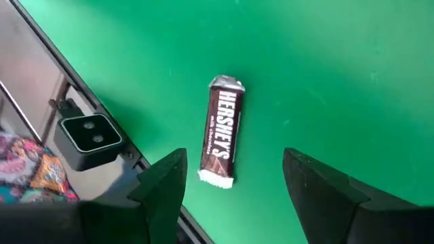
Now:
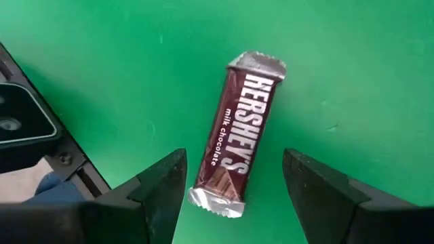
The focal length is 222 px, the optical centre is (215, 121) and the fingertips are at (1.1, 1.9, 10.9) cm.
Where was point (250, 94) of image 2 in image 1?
[223, 104]
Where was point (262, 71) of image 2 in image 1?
[228, 88]
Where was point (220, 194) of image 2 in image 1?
[215, 173]
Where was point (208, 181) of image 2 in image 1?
[206, 164]
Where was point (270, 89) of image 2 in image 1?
[235, 99]
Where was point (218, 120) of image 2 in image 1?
[207, 124]
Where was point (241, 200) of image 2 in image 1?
[230, 176]
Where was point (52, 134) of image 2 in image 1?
[119, 141]
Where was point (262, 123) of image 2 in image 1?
[234, 123]
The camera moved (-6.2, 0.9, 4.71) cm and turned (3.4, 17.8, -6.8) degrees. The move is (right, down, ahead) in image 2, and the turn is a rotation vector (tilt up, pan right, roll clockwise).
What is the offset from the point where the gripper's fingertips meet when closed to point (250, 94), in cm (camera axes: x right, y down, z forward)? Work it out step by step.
In image 1: (223, 104)
Lens distortion: small
Corrected for the turn = (223, 104) rotated by (-3.4, -17.8, 6.8) degrees = (154, 114)
Shift in x = 154 - 250 = -96 px
Pixels from centre = 154 - 215 = -61 px
Depth = (focal length * move right - pixels from centre * move ahead) / shift = (222 * (-6.2) - (-61) * 4.71) / (-96) = (-1376.4 - (-287.31)) / (-96) = -1089.09 / (-96) = 11.3 cm
Right of the camera = (x - centre x) * depth / focal length = (250 - 215) * 11.3 / 222 = 1.8 cm
Down from the camera = (y - centre y) * depth / focal length = (94 - 121) * 11.3 / 222 = -1.4 cm
From the fingertips = (right, down, depth) - fingertips = (1.8, -1.4, 11.3) - (1.1, 1.9, 10.9) = (0.7, -3.3, 0.4) cm
Between the fingers? no
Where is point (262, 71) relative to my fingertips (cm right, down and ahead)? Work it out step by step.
In image 1: (228, 88)
Lens distortion: small
Corrected for the turn = (228, 88) rotated by (-3.4, -17.8, 6.8) degrees = (161, 98)
Shift in x = 161 - 262 = -101 px
Pixels from centre = 161 - 215 = -54 px
Depth = (focal length * move right - pixels from centre * move ahead) / shift = (222 * (-6.2) - (-54) * 4.71) / (-101) = (-1376.4 - (-254.34)) / (-101) = -1122.06 / (-101) = 11.1 cm
Right of the camera = (x - centre x) * depth / focal length = (262 - 215) * 11.1 / 222 = 2.3 cm
Down from the camera = (y - centre y) * depth / focal length = (71 - 121) * 11.1 / 222 = -2.5 cm
From the fingertips = (right, down, depth) - fingertips = (2.3, -2.5, 11.1) - (1.1, 1.9, 10.9) = (1.2, -4.4, 0.2) cm
Between the fingers? no
